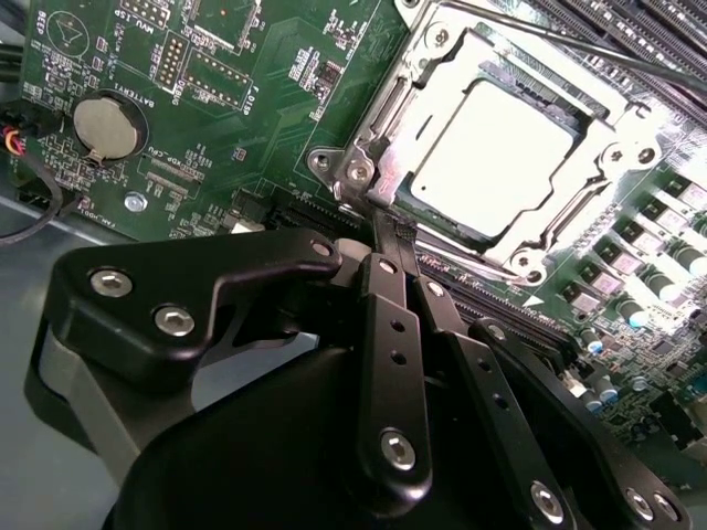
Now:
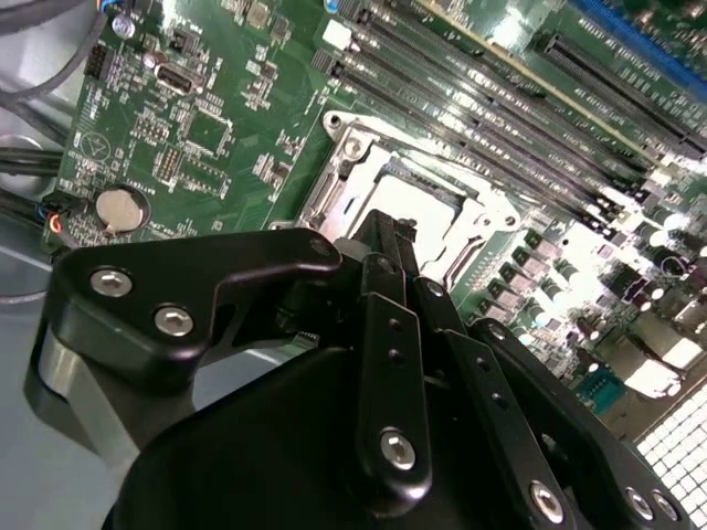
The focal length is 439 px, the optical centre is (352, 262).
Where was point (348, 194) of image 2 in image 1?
[424, 110]
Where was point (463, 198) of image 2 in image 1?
[588, 119]
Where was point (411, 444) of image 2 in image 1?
on the gripper
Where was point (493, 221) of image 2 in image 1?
[625, 154]
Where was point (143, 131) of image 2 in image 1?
[133, 11]
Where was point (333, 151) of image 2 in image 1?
[406, 44]
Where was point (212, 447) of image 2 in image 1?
on the gripper
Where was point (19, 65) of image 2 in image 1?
out of view
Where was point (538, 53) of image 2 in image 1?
out of view
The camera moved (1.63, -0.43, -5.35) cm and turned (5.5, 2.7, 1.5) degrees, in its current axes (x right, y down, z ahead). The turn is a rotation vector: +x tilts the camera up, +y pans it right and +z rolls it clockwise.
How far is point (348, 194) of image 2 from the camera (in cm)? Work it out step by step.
In image 1: (424, 110)
Lens distortion: small
With the camera's turn undone = (424, 110) rotated by (-5.5, -2.7, -1.5) degrees = (398, 155)
Parallax in x = 398 − 348 = 50 px
Pixels from centre = 398 − 352 = 46 px
Depth = (focal length × move right − pixels from centre × move ahead) / parallax = (439 × 1.63 − 46 × (-5.35)) / 50 = (715.57 − (-246.1)) / 50 = 961.67 / 50 = 19.2 cm
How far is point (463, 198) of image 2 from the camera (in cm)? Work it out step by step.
In image 1: (588, 119)
Lens distortion: small
With the camera's turn undone = (588, 119) rotated by (-5.5, -2.7, -1.5) degrees = (553, 162)
Parallax in x = 553 − 463 = 90 px
Pixels from centre = 553 − 352 = 201 px
Depth = (focal length × move right − pixels from centre × move ahead) / parallax = (439 × 1.63 − 201 × (-5.35)) / 90 = (715.57 − (-1075.35)) / 90 = 1790.92 / 90 = 19.9 cm
